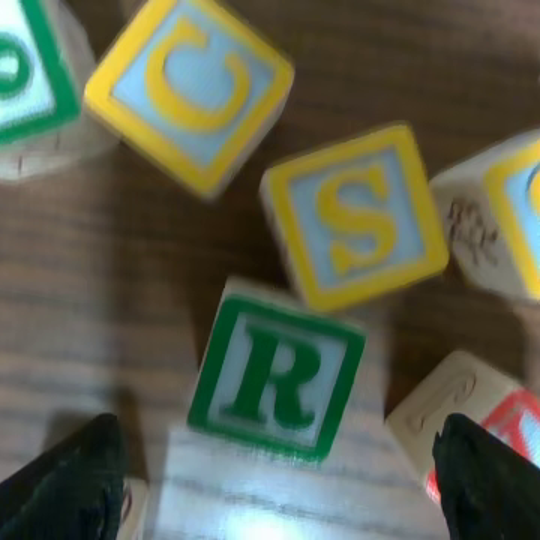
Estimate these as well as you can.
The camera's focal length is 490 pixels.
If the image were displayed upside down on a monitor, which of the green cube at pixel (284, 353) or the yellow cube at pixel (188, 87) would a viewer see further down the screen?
the yellow cube
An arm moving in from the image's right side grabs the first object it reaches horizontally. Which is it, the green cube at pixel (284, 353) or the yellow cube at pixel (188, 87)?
the green cube
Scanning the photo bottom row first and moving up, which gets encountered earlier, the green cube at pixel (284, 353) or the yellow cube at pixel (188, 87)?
the green cube
